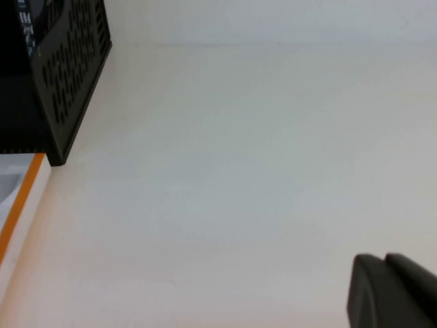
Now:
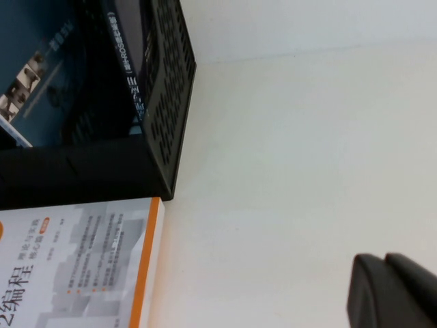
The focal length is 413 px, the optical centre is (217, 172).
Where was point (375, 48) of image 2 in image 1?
[293, 49]
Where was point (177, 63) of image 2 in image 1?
[87, 27]
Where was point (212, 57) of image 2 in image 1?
[130, 39]
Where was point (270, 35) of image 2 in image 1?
[191, 22]
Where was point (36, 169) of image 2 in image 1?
out of view
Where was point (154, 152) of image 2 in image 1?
[44, 100]
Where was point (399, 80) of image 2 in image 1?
[314, 77]
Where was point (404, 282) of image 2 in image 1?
on the gripper
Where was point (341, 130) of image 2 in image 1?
[256, 114]
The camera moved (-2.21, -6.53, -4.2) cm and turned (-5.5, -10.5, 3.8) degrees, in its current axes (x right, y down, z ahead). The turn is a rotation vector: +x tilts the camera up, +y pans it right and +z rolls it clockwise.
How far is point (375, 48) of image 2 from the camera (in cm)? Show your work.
In image 1: (293, 49)
Lens distortion: small
With the camera's turn undone = (293, 49) rotated by (5.5, 10.5, -3.8) degrees = (369, -11)
Parallax in y = -11 - 48 = -59 px
Pixels from centre = -11 - 172 = -183 px
Depth = (focal length * move down - pixels from centre * move ahead) / parallax = (413 * (-6.53) - (-183) * (-4.2)) / (-59) = (-2696.89 - 768.6) / (-59) = -3465.49 / (-59) = 58.7 cm
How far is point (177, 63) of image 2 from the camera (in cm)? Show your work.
In image 1: (87, 27)
Lens distortion: small
With the camera's turn undone = (87, 27) rotated by (5.5, 10.5, -3.8) degrees = (153, -5)
Parallax in y = -5 - 63 = -68 px
Pixels from centre = -5 - 172 = -177 px
Depth = (focal length * move down - pixels from centre * move ahead) / parallax = (413 * (-6.53) - (-177) * (-4.2)) / (-68) = (-2696.89 - 743.4) / (-68) = -3440.29 / (-68) = 50.6 cm
